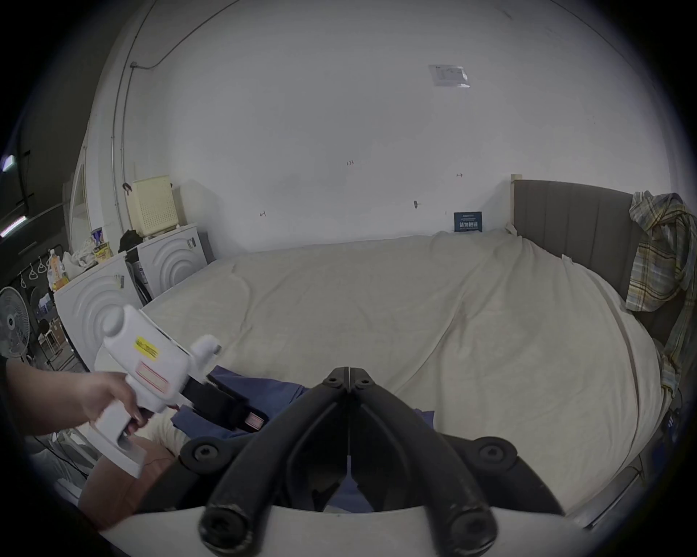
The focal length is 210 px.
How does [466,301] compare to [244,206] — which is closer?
[466,301]

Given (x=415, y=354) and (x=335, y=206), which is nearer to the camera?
(x=415, y=354)

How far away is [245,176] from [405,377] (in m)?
1.494

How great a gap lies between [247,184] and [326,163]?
1.944 feet

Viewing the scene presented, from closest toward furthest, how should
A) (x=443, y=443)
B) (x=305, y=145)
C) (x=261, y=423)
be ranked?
(x=443, y=443) → (x=261, y=423) → (x=305, y=145)

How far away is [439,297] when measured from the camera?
48.2 cm

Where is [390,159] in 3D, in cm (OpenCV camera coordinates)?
(23.5, -66.3, 101.0)

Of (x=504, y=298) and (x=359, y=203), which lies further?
(x=359, y=203)

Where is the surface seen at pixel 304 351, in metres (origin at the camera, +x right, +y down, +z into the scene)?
(-0.091, 0.149, 0.399)

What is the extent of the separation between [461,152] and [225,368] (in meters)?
1.376

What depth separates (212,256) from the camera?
5.123ft

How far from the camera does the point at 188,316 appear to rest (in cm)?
59.5

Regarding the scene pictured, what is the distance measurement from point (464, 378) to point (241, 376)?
393mm

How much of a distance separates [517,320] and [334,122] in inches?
49.55

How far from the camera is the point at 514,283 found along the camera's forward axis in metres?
0.455

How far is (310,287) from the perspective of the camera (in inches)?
26.32

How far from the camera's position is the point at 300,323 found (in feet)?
1.606

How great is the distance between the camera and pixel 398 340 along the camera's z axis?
1.265ft

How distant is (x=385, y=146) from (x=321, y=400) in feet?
4.003

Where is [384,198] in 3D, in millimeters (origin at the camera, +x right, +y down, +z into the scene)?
(204, -459, 1110)

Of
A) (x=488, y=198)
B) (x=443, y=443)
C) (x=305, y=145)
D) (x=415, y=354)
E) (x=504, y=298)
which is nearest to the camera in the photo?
(x=443, y=443)

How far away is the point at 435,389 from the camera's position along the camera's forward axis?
269 mm

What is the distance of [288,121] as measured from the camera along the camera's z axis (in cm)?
100.4
